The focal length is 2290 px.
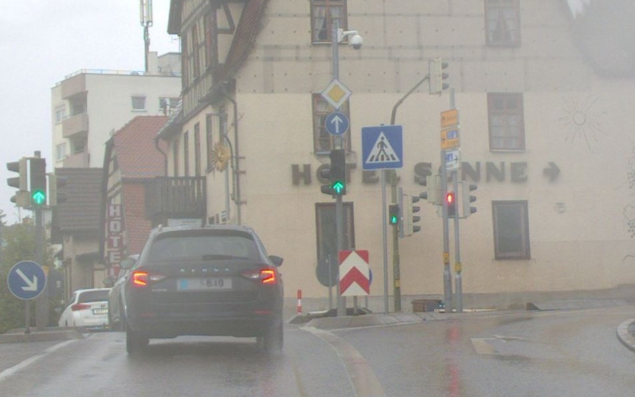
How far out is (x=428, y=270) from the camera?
6375 cm

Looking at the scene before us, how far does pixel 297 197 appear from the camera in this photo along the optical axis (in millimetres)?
63332

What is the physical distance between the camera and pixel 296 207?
6325cm

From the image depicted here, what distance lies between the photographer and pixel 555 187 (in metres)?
64.8

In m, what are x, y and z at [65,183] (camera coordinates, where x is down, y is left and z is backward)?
(-0.26, 4.32, -39.36)

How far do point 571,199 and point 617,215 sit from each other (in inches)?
55.1

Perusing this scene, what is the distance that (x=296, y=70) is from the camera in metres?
63.6

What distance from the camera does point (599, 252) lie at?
212ft

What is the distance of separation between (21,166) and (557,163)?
1249 inches

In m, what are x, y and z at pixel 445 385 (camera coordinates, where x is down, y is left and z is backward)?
(3.14, -2.16, -38.80)

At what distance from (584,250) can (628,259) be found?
1.32 m

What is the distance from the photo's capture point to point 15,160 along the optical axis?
115 feet

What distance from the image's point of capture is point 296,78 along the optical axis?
6359 cm

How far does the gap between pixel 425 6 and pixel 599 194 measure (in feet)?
23.8

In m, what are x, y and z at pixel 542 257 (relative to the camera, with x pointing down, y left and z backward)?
(1.64, -6.35, -64.42)

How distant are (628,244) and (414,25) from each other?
28.5ft

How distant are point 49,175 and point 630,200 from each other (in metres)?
29.0

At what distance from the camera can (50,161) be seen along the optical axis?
3939 centimetres
